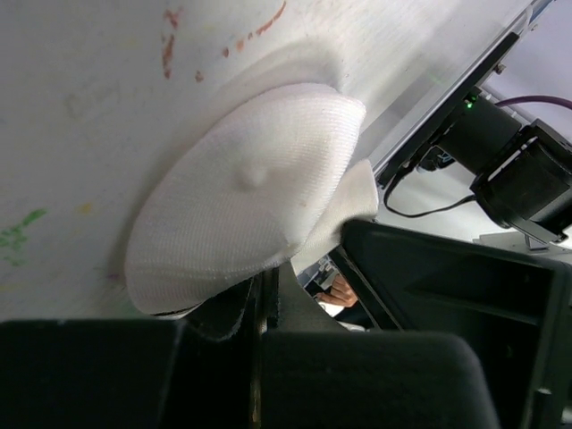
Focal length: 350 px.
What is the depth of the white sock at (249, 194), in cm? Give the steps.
Real size: about 7.5 cm
Edge pixels: (136, 307), (347, 97)
Size in the image = sqrt((347 - 136)^2 + (307 - 97)^2) = 298 px
Distance = focal length * real size / size in the image = 350 * 7.5 / 298 = 8.8 cm
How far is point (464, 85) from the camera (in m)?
0.325
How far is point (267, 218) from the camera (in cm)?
9.3
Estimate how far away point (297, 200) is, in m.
0.096
